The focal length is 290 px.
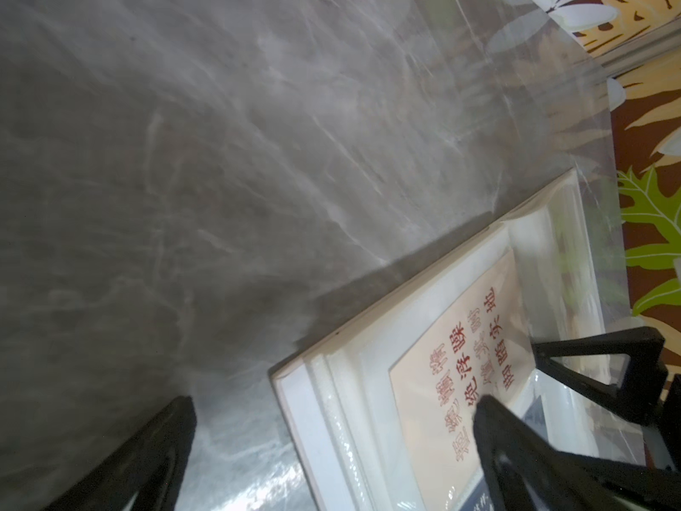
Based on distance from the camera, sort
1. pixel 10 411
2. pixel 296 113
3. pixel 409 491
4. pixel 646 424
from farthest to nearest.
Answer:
pixel 646 424 > pixel 409 491 > pixel 296 113 > pixel 10 411

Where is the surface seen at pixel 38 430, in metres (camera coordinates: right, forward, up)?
(-0.084, 0.077, -0.045)

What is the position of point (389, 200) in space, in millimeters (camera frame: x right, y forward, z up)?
(27, 161, 29)

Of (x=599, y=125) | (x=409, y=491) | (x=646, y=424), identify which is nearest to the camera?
(x=409, y=491)

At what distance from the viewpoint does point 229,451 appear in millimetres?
106

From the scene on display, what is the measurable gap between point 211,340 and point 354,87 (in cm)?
13.4

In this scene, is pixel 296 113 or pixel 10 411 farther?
pixel 296 113

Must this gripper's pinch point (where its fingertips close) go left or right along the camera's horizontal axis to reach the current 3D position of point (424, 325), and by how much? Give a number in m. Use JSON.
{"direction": "right", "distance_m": 0.049}

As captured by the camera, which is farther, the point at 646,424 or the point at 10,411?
the point at 646,424

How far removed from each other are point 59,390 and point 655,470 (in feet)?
0.771

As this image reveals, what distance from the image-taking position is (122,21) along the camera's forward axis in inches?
3.65

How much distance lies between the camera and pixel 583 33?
43.2cm

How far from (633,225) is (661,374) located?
0.449 metres

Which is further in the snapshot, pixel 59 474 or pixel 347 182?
pixel 347 182

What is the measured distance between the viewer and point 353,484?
0.137 meters

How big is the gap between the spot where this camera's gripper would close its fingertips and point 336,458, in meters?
0.052

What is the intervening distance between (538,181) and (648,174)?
38.6cm

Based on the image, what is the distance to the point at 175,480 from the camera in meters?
0.084

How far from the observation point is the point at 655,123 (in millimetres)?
483

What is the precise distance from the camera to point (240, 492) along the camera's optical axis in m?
0.107

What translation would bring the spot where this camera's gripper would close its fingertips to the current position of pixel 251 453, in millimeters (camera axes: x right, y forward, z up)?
(-32, 15, -22)

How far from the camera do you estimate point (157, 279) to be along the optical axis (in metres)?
0.095

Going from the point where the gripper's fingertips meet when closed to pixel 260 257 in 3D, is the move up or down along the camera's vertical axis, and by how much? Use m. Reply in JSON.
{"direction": "up", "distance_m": 0.049}

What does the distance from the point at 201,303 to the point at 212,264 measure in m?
0.014

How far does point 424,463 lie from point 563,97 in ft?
1.325

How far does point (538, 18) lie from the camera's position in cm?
31.8

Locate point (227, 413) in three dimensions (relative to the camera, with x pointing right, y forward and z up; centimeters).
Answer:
(-4.2, 10.6, -5.5)
